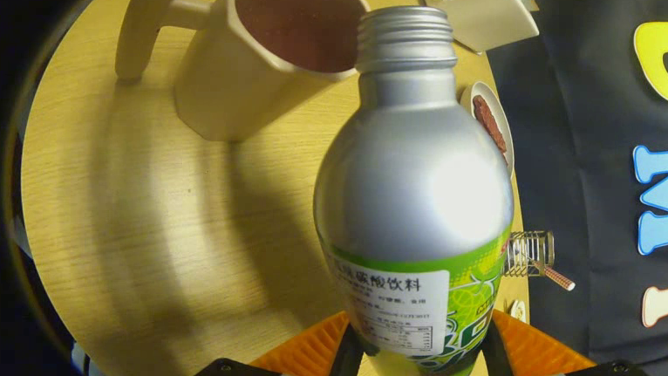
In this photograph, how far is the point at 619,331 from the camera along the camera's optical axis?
1.251 feet

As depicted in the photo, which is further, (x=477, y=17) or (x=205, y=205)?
(x=477, y=17)

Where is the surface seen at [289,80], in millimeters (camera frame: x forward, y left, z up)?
(112, 22, 50)

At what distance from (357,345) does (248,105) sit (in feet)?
0.474

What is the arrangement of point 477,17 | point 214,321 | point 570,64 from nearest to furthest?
point 214,321, point 477,17, point 570,64

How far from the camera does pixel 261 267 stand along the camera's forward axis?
8.13 inches

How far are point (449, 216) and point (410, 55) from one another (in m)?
0.049

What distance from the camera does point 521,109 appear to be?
1.923ft

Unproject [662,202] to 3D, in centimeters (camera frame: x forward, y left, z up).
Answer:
(32.9, -75.4, -2.9)

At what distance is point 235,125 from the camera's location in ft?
0.549

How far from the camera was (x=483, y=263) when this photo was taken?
0.228ft

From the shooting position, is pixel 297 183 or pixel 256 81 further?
pixel 297 183

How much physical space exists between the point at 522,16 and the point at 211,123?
1.560 ft

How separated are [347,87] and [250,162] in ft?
0.460

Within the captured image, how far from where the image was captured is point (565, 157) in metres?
0.518

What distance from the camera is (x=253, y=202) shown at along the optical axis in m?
0.214

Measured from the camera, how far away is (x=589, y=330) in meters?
0.458

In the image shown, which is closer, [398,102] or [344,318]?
[398,102]

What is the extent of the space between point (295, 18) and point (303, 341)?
0.219 m

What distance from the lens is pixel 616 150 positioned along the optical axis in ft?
1.375

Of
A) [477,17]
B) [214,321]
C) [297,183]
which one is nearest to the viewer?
[214,321]

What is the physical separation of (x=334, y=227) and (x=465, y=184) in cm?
3.7

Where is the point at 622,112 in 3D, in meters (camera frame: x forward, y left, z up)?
(0.391, -0.650, 0.232)
